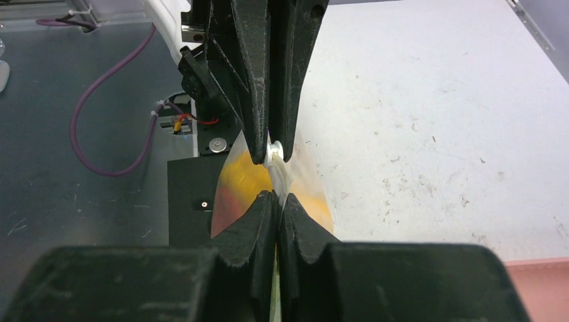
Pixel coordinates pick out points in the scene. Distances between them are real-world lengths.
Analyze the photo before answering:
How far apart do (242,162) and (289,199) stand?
3.63 inches

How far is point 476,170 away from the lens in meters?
0.518

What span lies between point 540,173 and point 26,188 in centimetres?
88.3

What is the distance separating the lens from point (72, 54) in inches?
23.34

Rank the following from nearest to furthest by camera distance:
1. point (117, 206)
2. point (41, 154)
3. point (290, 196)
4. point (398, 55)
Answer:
1. point (290, 196)
2. point (117, 206)
3. point (41, 154)
4. point (398, 55)

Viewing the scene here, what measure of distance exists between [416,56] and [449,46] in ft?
0.300

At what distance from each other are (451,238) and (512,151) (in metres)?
0.227

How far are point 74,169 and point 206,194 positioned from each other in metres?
0.230

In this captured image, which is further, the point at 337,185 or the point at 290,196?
the point at 337,185

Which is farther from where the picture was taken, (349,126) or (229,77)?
(349,126)

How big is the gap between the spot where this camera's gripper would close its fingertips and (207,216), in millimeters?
329

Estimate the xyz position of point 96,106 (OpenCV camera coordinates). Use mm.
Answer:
(-348, -100, 539)

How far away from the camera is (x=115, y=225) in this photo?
44.4 cm

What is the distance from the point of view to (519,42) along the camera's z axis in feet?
2.206

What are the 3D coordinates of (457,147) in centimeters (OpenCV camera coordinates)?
(32.5, -2.4, 53.7)

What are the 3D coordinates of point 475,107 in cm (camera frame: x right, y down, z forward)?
(38.8, -10.7, 58.0)

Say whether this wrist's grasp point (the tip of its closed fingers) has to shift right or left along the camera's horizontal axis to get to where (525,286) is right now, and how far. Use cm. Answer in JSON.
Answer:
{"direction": "right", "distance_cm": 2.9}

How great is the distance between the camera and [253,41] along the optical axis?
14.1 centimetres

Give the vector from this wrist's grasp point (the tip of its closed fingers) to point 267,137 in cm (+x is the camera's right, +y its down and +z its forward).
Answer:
(-0.5, -3.1, 0.9)

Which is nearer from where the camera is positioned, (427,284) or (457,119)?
(427,284)

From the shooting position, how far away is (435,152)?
1.737 ft

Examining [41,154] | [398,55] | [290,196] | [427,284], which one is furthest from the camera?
[398,55]

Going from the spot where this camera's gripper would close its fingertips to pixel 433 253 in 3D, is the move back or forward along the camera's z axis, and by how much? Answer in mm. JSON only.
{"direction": "back", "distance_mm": 117}

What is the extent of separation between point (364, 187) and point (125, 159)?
410 mm

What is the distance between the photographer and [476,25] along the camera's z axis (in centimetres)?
69.2

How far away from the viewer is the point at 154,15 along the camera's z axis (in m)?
0.400

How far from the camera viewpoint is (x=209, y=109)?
502 millimetres
